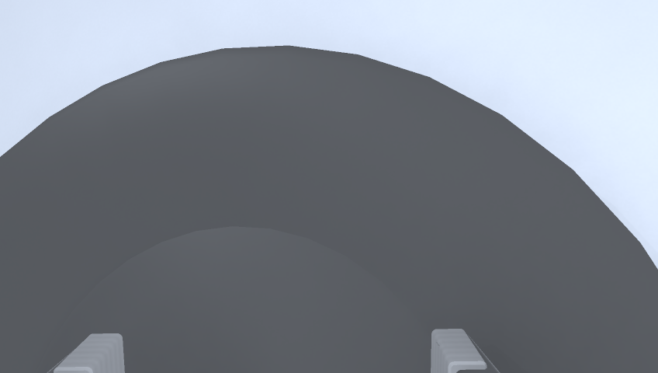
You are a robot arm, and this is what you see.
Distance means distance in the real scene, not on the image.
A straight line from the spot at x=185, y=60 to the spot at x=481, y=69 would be 9 cm long.
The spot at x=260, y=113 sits 16 cm from the camera.
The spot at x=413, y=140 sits 14 cm from the camera.
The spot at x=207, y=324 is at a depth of 16 cm.
